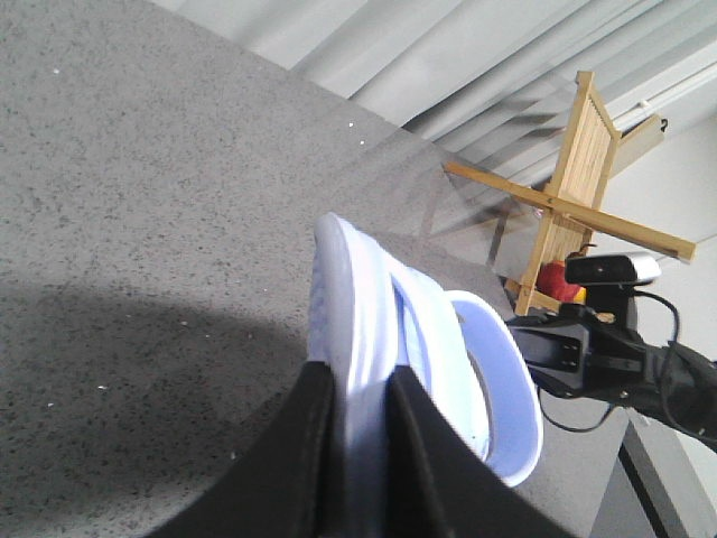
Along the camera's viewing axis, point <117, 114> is 36.9 centimeters out.
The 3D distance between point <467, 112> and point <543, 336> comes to 62.3 centimeters.
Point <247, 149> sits 48.1 centimeters from the camera.
